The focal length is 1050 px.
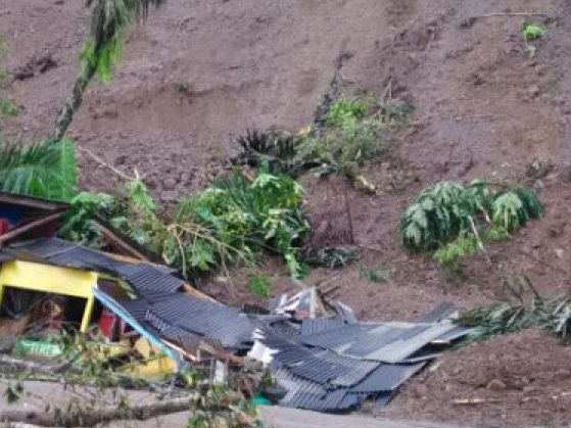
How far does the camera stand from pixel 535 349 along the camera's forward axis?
13.0 m

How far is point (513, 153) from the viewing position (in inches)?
915

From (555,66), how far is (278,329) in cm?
1400

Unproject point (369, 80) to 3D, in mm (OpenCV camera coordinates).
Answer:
(2177, -3517, 27800)

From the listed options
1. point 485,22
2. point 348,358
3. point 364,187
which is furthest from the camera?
point 485,22

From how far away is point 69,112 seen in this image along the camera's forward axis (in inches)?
817

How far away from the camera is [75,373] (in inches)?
306

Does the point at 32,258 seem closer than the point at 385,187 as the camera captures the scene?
Yes

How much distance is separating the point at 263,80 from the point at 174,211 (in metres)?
10.7

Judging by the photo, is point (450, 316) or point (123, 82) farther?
point (123, 82)

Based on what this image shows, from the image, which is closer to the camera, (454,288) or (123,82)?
(454,288)

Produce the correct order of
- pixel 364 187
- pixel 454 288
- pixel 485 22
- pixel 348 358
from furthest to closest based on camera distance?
pixel 485 22 → pixel 364 187 → pixel 454 288 → pixel 348 358

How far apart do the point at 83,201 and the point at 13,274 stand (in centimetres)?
320

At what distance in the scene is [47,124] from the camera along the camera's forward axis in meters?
28.2

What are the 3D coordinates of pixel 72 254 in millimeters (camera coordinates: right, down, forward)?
(-3006, 585, 14628)

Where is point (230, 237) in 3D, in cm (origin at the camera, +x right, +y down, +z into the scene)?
(-99, 42, 1887)

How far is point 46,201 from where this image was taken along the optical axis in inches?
659

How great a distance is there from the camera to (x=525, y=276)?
1815cm

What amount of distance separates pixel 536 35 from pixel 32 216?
15.5 m

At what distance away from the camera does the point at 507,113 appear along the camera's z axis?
24.8m

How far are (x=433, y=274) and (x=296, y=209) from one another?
304 centimetres

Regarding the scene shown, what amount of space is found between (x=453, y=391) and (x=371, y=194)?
10.1 metres

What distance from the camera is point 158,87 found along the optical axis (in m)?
29.6
